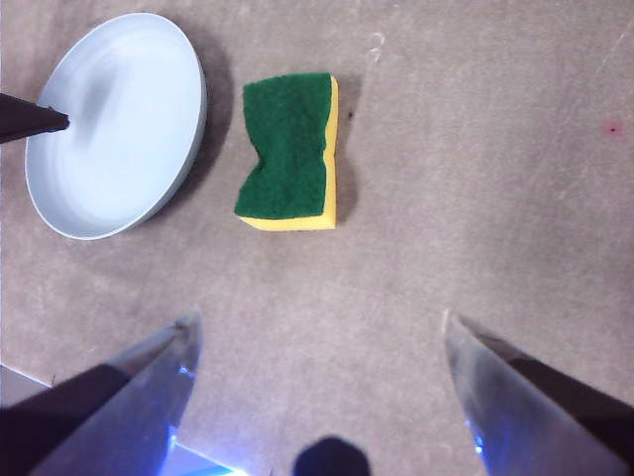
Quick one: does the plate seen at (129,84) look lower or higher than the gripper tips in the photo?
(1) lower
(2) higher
(2)
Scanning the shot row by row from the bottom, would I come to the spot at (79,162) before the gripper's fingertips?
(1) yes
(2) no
(2)
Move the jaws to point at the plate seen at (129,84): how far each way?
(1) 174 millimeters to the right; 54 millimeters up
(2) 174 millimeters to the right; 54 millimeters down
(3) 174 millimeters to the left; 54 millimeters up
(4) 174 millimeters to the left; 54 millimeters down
(3)
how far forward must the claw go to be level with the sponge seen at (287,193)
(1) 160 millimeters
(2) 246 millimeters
(1)
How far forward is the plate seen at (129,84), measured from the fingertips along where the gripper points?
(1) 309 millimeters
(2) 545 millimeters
(1)
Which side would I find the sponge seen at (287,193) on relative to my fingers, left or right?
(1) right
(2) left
(2)
